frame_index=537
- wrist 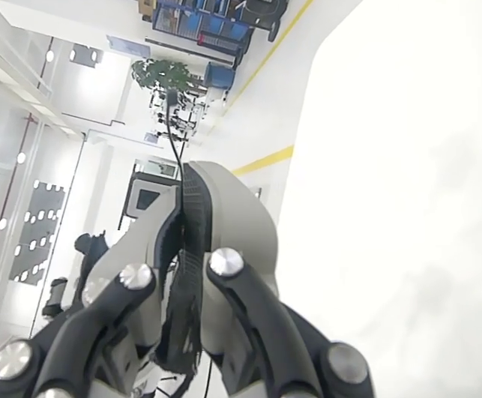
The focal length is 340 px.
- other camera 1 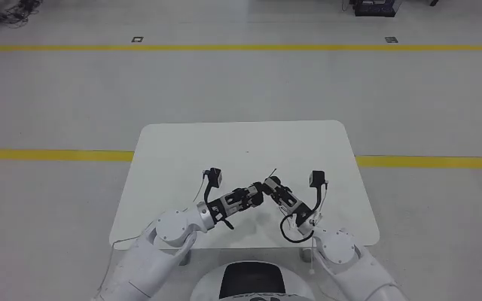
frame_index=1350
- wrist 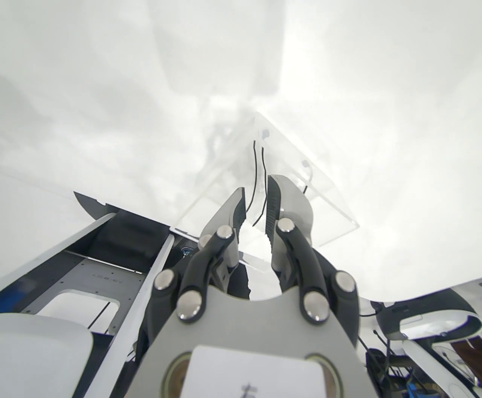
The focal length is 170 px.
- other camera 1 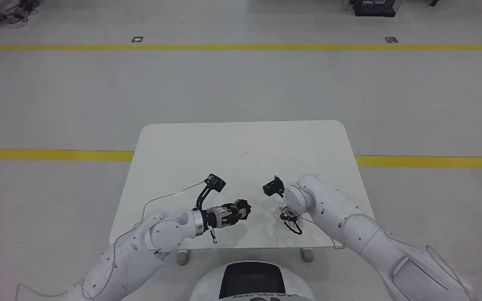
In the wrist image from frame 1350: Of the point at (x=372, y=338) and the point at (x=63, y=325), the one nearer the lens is the point at (x=63, y=325).
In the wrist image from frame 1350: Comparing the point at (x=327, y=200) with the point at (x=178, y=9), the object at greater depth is the point at (x=327, y=200).
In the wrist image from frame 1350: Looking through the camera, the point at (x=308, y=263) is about 6.5 cm away.
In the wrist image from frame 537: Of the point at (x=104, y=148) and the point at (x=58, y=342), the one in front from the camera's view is the point at (x=58, y=342).
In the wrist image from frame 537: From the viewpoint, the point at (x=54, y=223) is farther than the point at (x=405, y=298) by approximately 642.5 cm.
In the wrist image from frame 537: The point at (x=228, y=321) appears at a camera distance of 8.7 cm.
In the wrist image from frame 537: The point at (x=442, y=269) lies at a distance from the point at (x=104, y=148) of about 759.7 cm.
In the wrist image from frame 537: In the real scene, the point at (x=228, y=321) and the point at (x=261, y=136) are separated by 347.9 cm, point to point.
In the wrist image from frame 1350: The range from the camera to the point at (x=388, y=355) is 200.7 cm.
